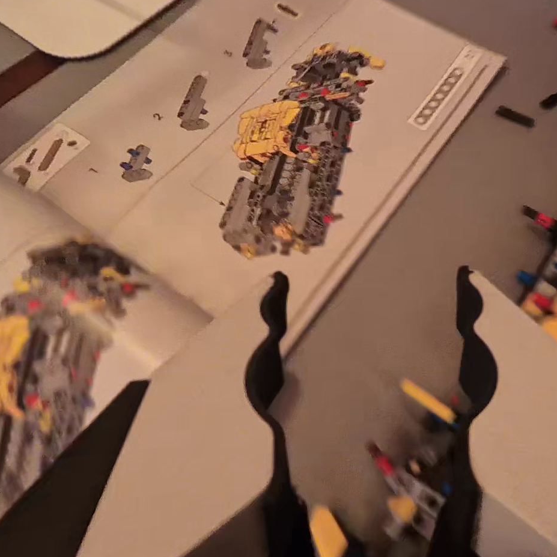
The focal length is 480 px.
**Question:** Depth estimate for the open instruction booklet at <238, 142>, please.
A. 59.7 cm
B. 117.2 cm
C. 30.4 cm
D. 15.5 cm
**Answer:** C. 30.4 cm

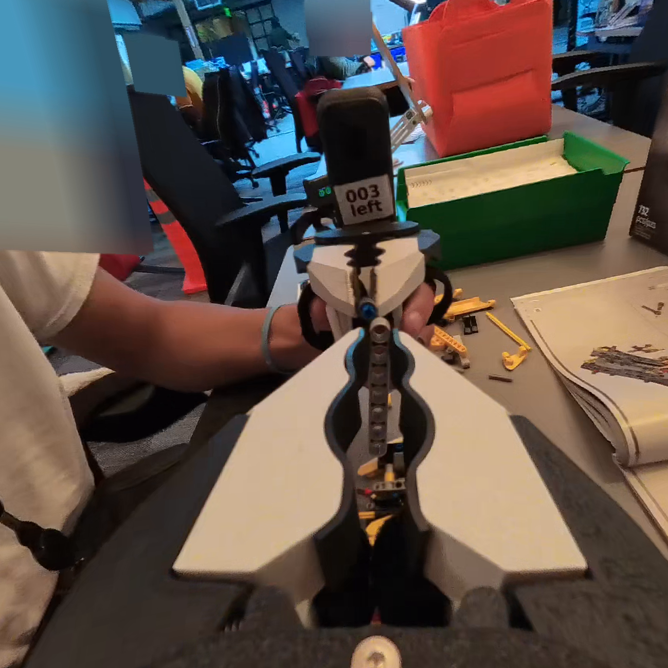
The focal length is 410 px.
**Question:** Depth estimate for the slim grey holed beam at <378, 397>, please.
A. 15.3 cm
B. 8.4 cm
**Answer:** A. 15.3 cm

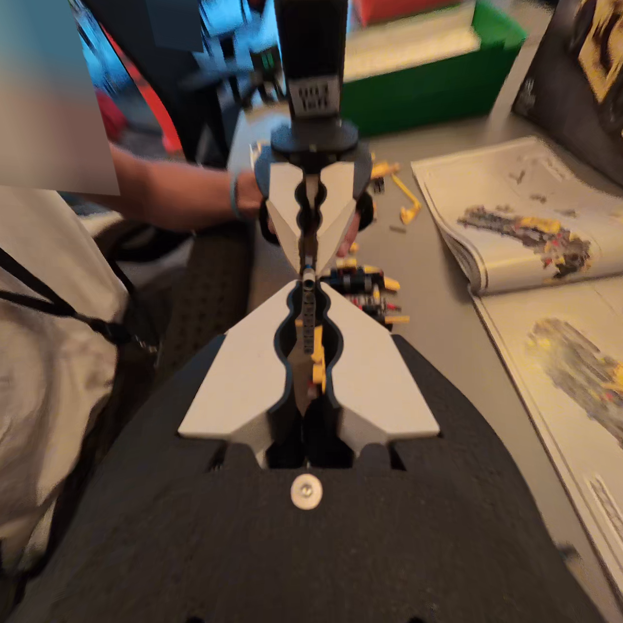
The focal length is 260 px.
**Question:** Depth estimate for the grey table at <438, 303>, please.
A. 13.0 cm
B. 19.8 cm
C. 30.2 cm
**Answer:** C. 30.2 cm

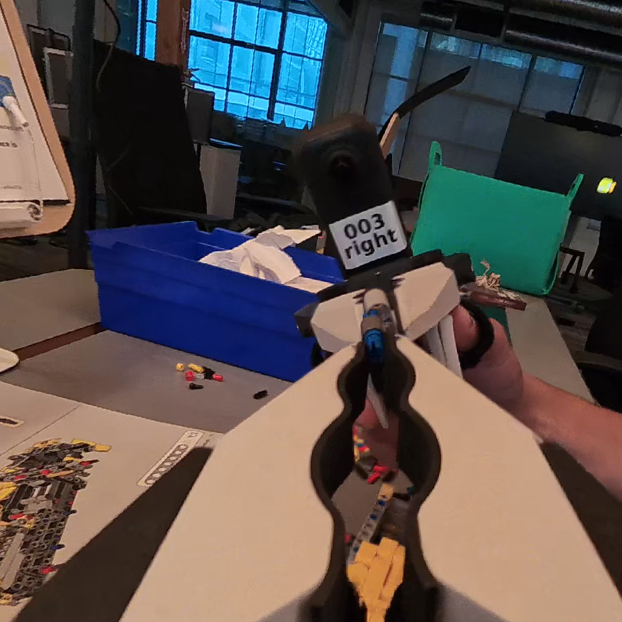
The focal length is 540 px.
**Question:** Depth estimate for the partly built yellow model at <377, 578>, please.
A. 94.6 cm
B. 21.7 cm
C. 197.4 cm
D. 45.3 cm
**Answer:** B. 21.7 cm

